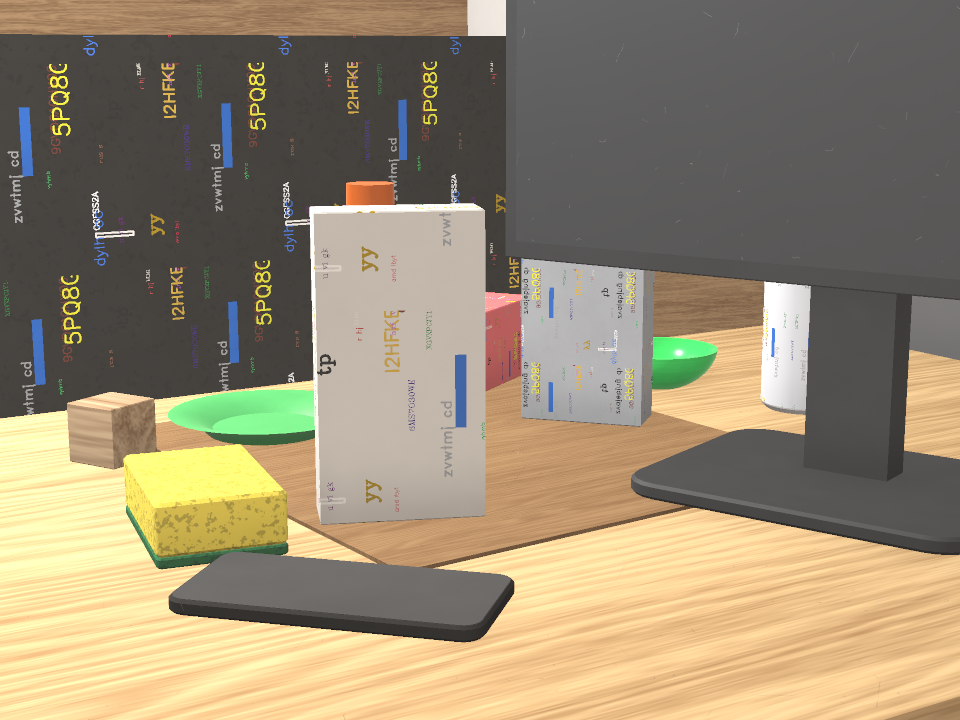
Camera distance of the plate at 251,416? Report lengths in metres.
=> 1.130 m
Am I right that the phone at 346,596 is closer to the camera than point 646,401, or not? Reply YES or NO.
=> YES
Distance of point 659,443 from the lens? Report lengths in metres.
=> 1.065 m
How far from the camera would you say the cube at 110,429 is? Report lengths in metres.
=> 1.005 m
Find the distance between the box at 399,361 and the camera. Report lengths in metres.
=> 0.871 m
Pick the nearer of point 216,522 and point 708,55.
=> Point 216,522
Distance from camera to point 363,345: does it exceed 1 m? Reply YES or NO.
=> NO
